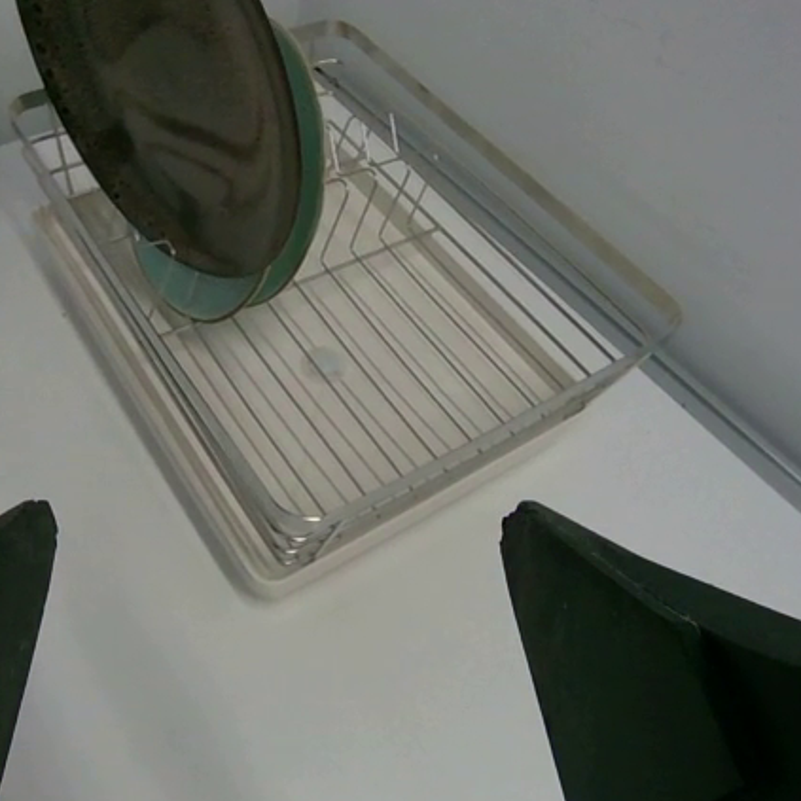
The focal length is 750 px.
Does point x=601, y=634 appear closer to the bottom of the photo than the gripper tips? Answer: Yes.
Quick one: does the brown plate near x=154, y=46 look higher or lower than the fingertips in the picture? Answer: Higher.
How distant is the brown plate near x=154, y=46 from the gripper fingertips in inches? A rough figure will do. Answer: Roughly 14 inches.
